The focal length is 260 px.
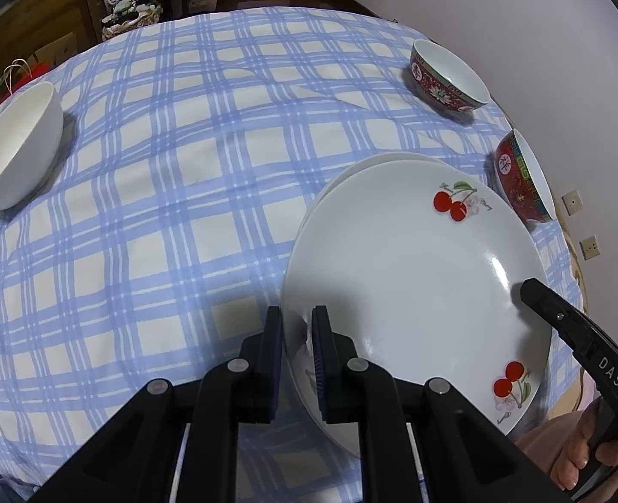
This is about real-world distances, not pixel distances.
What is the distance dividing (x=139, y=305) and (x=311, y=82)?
0.806ft

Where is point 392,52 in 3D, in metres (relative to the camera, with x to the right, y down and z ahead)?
(0.121, -0.277, 0.278)

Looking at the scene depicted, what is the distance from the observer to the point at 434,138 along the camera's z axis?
0.751 feet

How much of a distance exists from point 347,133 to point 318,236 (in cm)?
11.0

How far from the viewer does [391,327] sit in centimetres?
14.6

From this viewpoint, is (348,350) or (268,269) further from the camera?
(268,269)

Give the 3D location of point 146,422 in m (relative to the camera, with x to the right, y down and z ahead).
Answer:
(-0.041, 0.045, 0.048)

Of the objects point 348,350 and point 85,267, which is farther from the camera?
point 85,267

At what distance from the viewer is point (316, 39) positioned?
256 millimetres

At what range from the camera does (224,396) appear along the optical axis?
62mm

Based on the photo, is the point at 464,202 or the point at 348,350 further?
the point at 464,202

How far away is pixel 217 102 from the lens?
18.0 centimetres

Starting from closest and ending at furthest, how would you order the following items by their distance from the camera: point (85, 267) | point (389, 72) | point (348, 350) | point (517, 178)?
point (348, 350) < point (85, 267) < point (517, 178) < point (389, 72)

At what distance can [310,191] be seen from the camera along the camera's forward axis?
0.183 meters

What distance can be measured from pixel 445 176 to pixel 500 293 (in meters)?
0.094

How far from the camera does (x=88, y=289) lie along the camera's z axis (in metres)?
0.132

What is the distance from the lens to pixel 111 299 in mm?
135

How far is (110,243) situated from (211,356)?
104mm

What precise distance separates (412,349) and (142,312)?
16.8 centimetres

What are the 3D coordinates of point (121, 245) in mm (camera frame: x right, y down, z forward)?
(-127, -4, 147)

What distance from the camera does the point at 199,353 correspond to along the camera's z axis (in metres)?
0.140

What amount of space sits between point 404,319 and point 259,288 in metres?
0.091

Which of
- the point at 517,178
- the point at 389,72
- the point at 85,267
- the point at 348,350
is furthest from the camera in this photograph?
the point at 389,72
